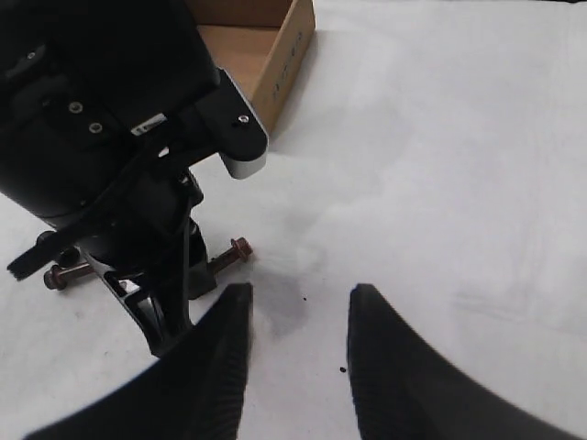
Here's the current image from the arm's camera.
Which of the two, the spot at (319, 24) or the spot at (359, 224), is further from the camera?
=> The spot at (319, 24).
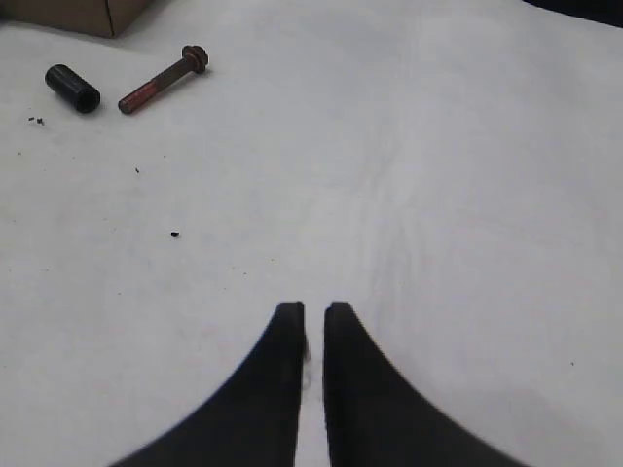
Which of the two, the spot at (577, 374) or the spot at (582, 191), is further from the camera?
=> The spot at (582, 191).
